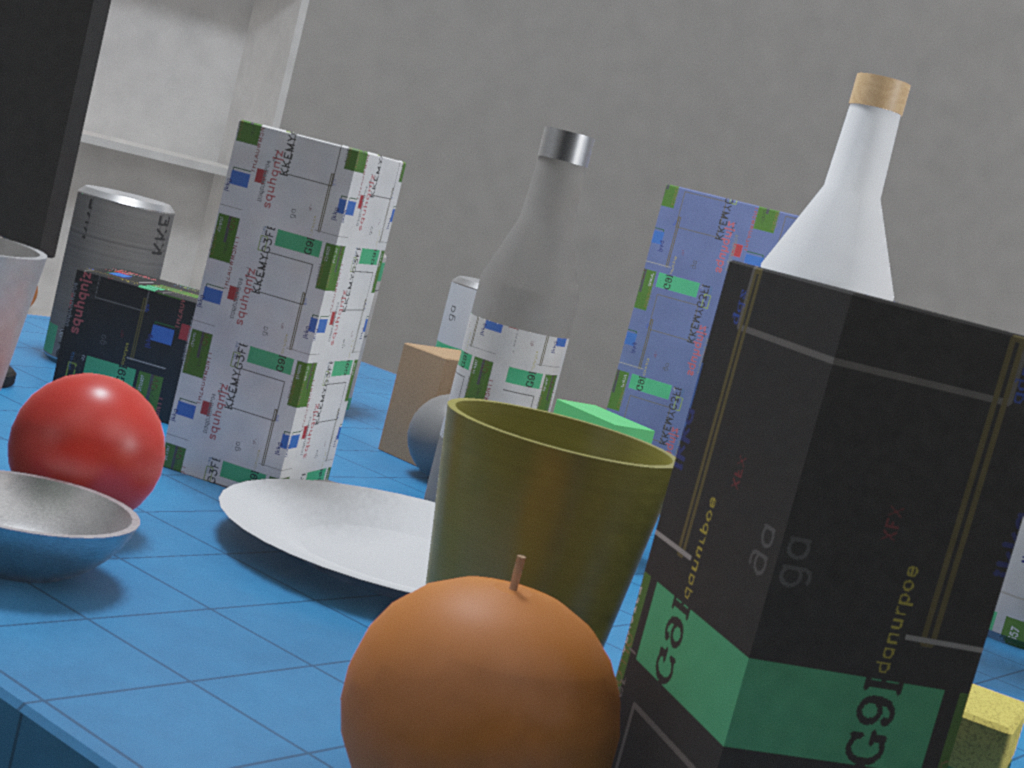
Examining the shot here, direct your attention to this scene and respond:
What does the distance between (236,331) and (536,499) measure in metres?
0.316

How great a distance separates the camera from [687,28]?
416.0cm

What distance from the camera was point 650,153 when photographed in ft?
13.766

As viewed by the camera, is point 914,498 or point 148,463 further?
point 148,463

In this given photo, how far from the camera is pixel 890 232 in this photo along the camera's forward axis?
4.696 meters

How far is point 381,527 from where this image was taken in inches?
30.90

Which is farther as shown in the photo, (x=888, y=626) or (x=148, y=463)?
(x=148, y=463)

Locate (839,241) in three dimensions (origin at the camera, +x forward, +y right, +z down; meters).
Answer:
(0.823, 0.179, -0.078)

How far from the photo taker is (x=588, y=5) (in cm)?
399.3

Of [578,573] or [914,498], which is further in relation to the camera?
[578,573]

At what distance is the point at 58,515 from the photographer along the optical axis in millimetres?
619

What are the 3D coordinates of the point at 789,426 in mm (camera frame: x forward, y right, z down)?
(408, 75, 11)

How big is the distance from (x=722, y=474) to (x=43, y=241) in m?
0.386

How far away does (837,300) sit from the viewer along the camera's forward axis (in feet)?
1.304

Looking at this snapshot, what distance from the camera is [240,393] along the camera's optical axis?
2.613 ft

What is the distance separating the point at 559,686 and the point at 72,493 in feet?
0.945

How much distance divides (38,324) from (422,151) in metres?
2.743
